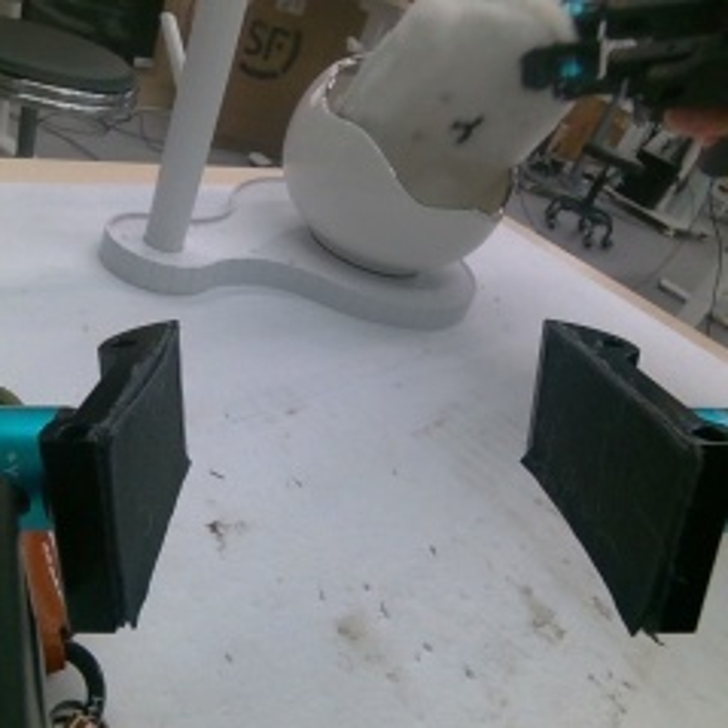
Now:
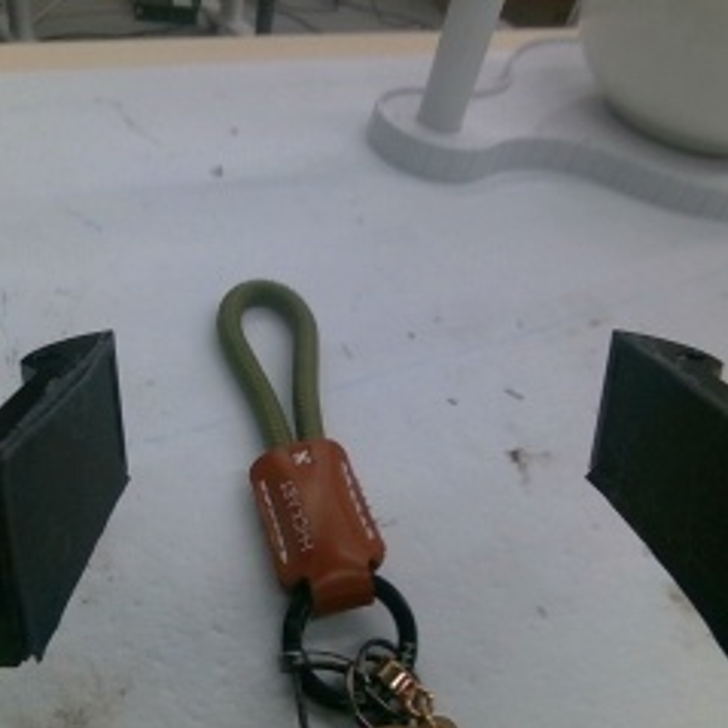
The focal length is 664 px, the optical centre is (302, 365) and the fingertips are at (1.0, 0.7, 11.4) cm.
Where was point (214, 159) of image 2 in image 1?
out of view
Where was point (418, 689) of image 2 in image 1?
out of view
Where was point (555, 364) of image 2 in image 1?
[256, 447]
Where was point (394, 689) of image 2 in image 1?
out of view
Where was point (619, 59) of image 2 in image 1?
[315, 197]
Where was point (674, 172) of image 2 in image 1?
[361, 288]
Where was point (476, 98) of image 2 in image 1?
[198, 224]
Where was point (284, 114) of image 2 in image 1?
[18, 231]
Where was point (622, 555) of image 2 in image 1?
[303, 602]
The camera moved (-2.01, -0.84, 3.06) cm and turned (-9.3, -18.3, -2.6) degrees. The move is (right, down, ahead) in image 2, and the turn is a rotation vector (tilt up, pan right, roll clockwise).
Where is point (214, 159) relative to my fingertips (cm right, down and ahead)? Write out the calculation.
Same point in image 1: out of view, so can't triangulate
Depth ≈ 26.1 cm
Right of the camera = (x − centre x) × depth ÷ focal length = (214 − 302) × 26.1 ÷ 664 = -3.5 cm
Down from the camera = (y − centre y) × depth ÷ focal length = (159 − 365) × 26.1 ÷ 664 = -8.1 cm
Offset = (right, down, depth) − fingertips = (-3.5, -8.1, 26.1) − (1.0, 0.7, 11.4) = (-4.5, -8.8, 14.7) cm
Would closing now pinch that exact spot? no
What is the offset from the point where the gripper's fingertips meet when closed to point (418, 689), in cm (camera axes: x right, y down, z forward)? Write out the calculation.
Same point in image 1: out of view, so can't triangulate
Depth ≈ 12.8 cm
Right of the camera = (x − centre x) × depth ÷ focal length = (418 − 302) × 12.8 ÷ 664 = 2.2 cm
Down from the camera = (y − centre y) × depth ÷ focal length = (689 − 365) × 12.8 ÷ 664 = 6.2 cm
Offset = (right, down, depth) − fingertips = (2.2, 6.2, 12.8) − (1.0, 0.7, 11.4) = (1.2, 5.5, 1.4) cm
Would closing now pinch that exact spot? no
